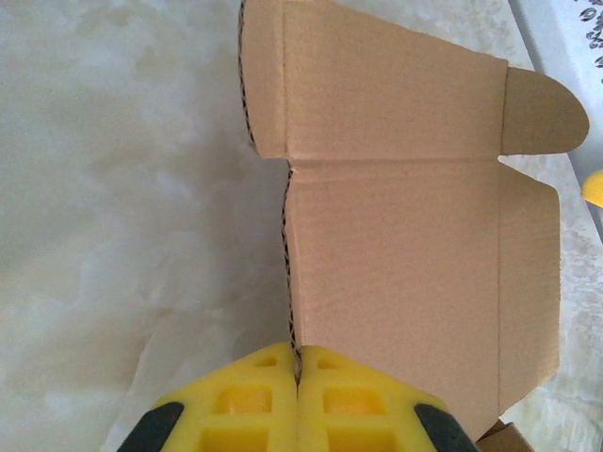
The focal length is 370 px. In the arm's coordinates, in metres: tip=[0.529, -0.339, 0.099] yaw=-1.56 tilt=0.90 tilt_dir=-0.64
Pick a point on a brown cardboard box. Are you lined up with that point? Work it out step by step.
Brown cardboard box: pixel (424, 244)
Where the gripper would land, going straight down: (188, 342)
Error right in the image ≈ 0.069 m
Error up in the image ≈ 0.039 m
Image right, in the arm's axes = (cos(yaw), sin(yaw)) = (cos(-1.56), sin(-1.56)) = (0.011, -1.000)
Image up, in the arm's axes = (-sin(yaw), cos(yaw)) = (1.000, 0.011)
Move = error right * image right + error up * image up = 0.069 * (0.011, -1.000) + 0.039 * (1.000, 0.011) = (0.040, -0.069) m
Target = tip + move = (0.529, -0.339) + (0.040, -0.069) = (0.569, -0.408) m
Distance to move = sqrt(0.040^2 + (-0.069)^2) = 0.080 m
Lined up (within 0.02 m)? 0.080 >= 0.02, so no
